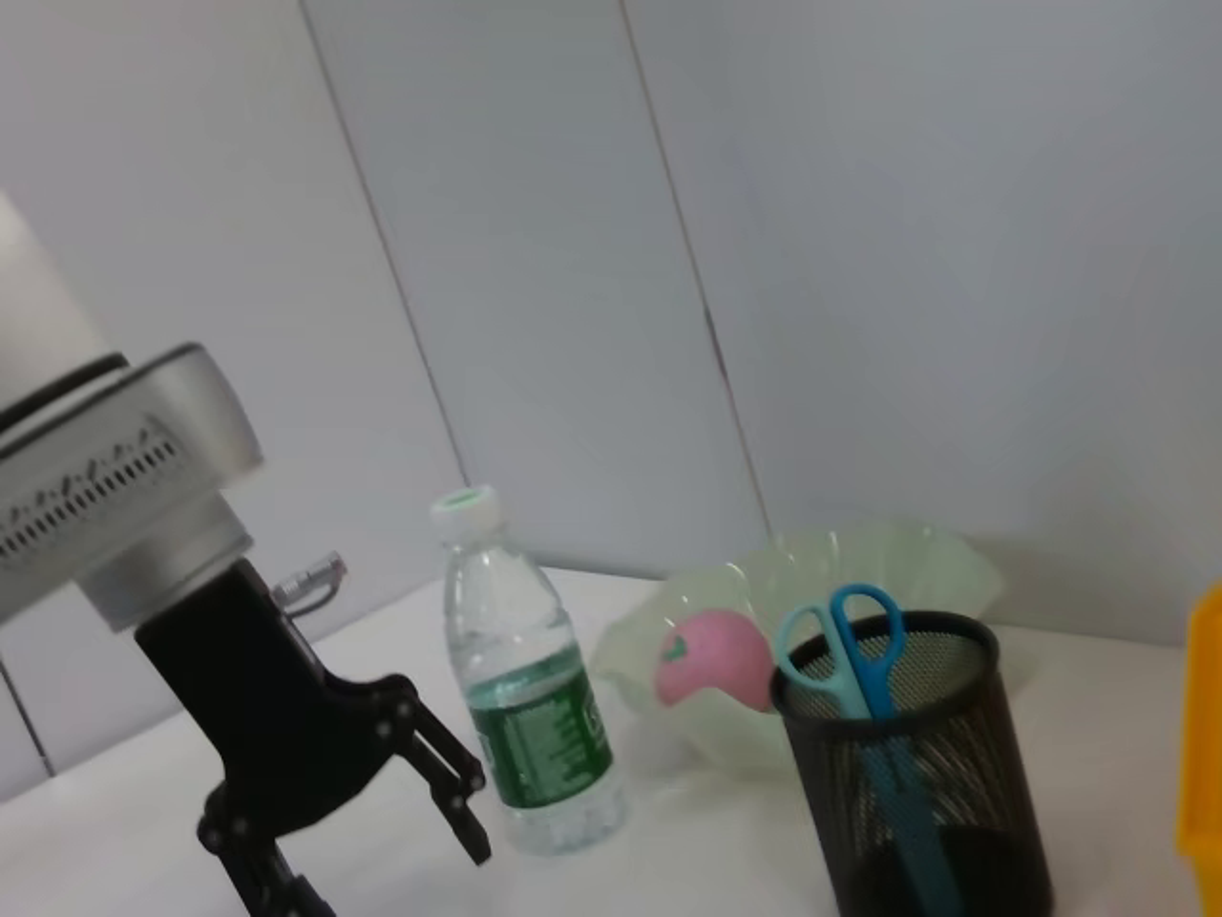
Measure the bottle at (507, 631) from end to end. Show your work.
Real size: about 18.0 cm
Edges: (460, 490), (580, 849)
Size in pixels = sqrt((580 - 460)^2 + (849 - 490)^2) = 379 px
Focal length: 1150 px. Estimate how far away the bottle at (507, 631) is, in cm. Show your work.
Depth = focal length * real size / size in pixels = 1150 * 18.0 / 379 = 54.6 cm
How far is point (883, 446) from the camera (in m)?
0.665
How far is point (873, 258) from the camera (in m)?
0.618
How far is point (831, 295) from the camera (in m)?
0.649
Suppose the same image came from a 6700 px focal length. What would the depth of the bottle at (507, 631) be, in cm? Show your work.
Depth = focal length * real size / size in pixels = 6700 * 18.0 / 379 = 318.2 cm
